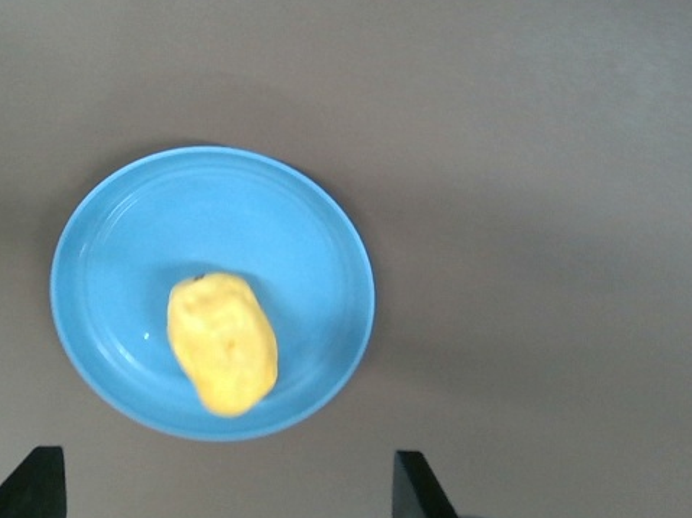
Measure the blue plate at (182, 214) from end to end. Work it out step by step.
Physical size ~ 19.7 cm
Endpoints: (51, 293), (373, 293)
Size in the image = 373 - 51 = 322 px
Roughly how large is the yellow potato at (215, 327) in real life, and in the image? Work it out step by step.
Physical size ~ 8.4 cm
Endpoints: (189, 280), (257, 401)
Size in the image = sqrt((257 - 189)**2 + (401 - 280)**2) = 139 px
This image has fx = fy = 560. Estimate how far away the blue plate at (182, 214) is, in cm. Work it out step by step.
Distance from the camera = focal length * physical size / size in the image = 560 * 19.7 / 322 = 34.3 cm
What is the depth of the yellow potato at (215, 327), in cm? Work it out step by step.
Distance from the camera = focal length * physical size / size in the image = 560 * 8.4 / 139 = 33.8 cm
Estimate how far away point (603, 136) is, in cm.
32.7
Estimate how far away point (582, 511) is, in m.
0.423
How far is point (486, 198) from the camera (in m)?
0.341
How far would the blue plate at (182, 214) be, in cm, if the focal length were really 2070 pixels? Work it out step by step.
Distance from the camera = focal length * physical size / size in the image = 2070 * 19.7 / 322 = 126.6 cm
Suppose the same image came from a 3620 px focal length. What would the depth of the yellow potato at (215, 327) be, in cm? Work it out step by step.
Distance from the camera = focal length * physical size / size in the image = 3620 * 8.4 / 139 = 218.8 cm
